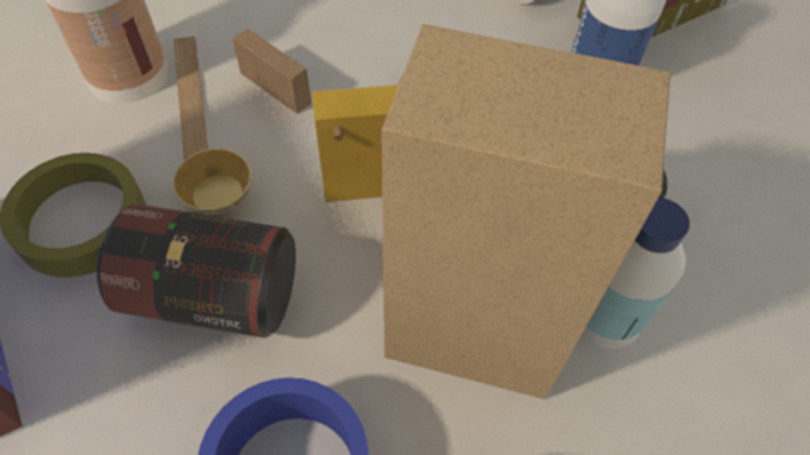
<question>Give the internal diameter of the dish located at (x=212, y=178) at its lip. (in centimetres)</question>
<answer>About 5.6cm</answer>
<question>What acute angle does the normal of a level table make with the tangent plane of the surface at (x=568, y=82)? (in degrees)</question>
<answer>About 90°</answer>
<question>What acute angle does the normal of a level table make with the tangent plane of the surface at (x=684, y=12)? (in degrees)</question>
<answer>About 0°</answer>
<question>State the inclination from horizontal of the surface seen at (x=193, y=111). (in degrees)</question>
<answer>About 0°</answer>
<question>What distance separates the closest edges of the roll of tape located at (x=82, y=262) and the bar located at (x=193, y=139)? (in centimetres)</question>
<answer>About 4.2cm</answer>
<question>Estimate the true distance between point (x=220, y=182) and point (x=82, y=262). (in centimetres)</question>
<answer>About 11.6cm</answer>
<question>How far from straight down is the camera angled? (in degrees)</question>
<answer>About 33°</answer>
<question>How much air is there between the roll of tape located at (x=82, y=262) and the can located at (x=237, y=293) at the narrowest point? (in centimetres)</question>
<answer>About 1.6cm</answer>
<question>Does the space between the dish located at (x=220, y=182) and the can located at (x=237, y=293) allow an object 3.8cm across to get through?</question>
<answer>No</answer>
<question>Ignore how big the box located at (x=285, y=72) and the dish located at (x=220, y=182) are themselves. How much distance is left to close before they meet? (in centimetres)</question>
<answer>About 7.2cm</answer>
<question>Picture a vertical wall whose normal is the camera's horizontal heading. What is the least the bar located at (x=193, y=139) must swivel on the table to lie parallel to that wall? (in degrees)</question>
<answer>About 76°</answer>
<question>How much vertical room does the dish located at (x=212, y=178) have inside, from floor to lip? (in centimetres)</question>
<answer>About 2.0cm</answer>
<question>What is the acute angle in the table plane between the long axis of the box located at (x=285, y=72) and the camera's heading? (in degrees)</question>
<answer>About 51°</answer>
